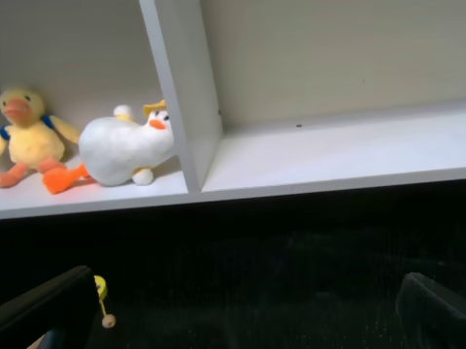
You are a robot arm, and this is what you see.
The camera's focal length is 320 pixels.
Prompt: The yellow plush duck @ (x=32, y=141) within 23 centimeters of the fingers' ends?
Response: No.

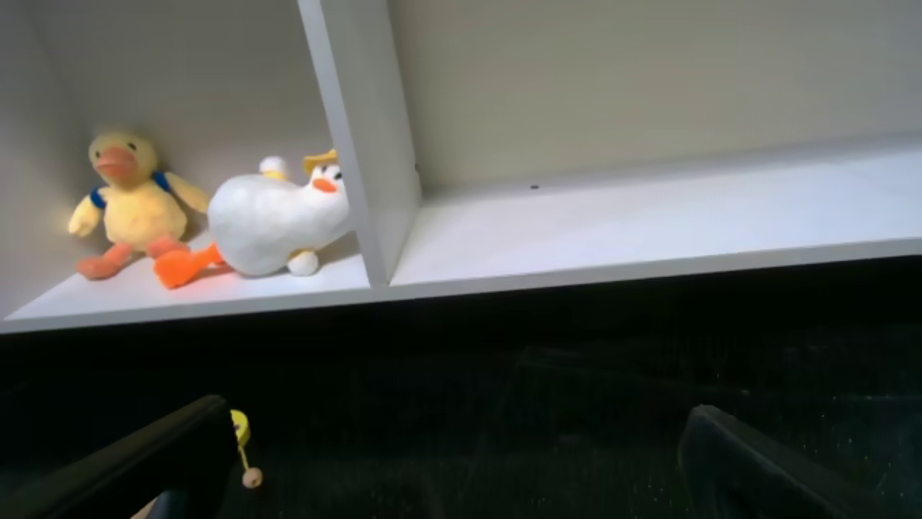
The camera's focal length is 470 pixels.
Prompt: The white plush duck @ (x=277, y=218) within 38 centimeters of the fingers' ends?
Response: Yes.

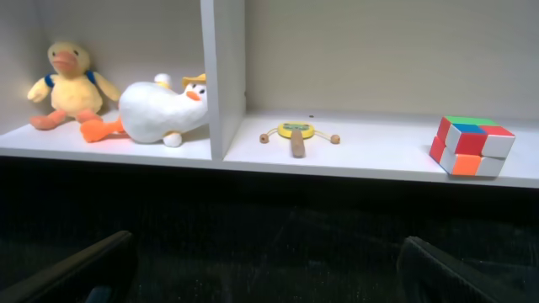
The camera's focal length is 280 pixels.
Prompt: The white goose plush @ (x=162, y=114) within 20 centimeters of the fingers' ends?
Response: No.

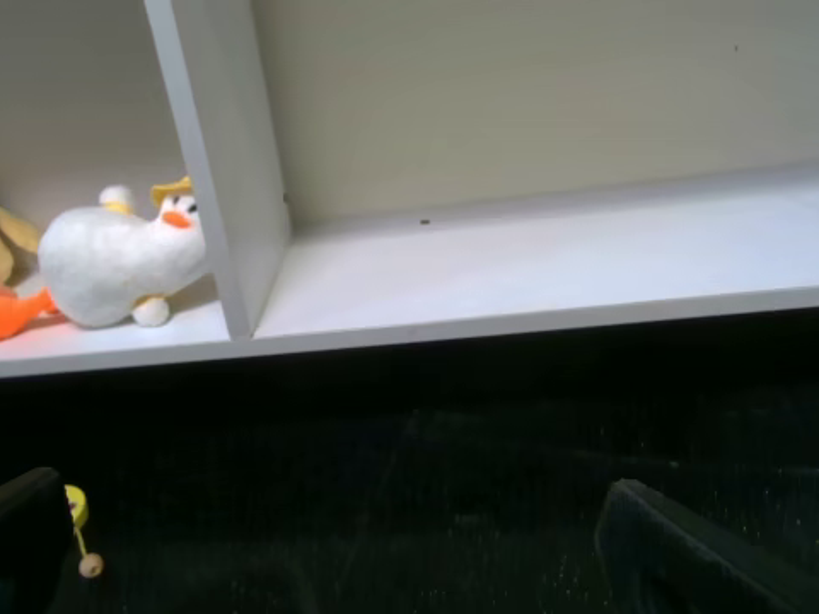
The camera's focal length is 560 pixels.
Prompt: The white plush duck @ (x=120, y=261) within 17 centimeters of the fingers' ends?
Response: No.

